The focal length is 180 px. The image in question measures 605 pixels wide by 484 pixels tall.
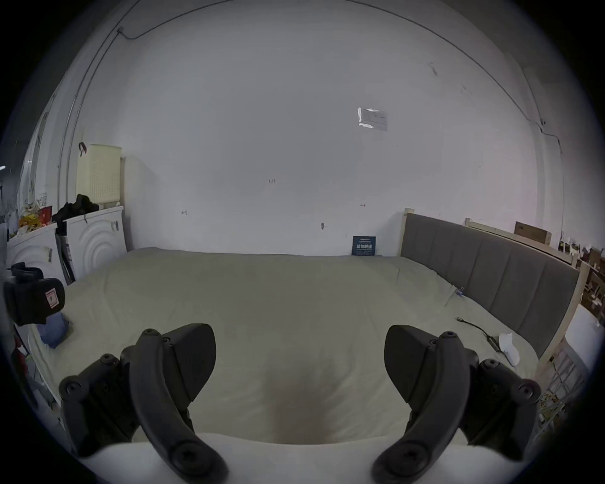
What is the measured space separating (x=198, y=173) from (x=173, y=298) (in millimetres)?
875

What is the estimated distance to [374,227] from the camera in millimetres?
1197

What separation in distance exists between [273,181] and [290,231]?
339 millimetres

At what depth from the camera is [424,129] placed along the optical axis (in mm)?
1020

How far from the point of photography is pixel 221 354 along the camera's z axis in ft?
1.170

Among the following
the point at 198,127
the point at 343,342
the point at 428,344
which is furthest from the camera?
the point at 198,127

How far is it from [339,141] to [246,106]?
26.69 inches

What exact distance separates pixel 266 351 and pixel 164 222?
125.8 centimetres

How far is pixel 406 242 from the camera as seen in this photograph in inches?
42.81

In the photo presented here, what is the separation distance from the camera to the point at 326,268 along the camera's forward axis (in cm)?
93.3

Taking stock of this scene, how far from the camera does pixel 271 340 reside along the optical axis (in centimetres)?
42.9

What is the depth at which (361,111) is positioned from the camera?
3.236 feet

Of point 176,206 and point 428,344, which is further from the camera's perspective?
point 176,206

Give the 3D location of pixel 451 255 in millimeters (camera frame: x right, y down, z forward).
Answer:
(715, 63, 665)

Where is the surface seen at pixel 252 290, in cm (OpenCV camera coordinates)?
(-19.8, 18.7, 67.5)

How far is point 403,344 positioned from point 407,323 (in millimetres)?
524

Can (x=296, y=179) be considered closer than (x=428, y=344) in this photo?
No

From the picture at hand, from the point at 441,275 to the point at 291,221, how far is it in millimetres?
932

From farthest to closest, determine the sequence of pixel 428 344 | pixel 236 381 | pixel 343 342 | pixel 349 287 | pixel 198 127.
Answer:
pixel 198 127, pixel 349 287, pixel 343 342, pixel 236 381, pixel 428 344

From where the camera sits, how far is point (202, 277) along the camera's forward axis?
0.732m

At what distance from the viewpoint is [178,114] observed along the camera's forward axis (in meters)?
0.892

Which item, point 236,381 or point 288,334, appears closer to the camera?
point 236,381

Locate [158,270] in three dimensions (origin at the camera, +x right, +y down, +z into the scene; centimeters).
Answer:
(-74.3, 14.6, 72.8)
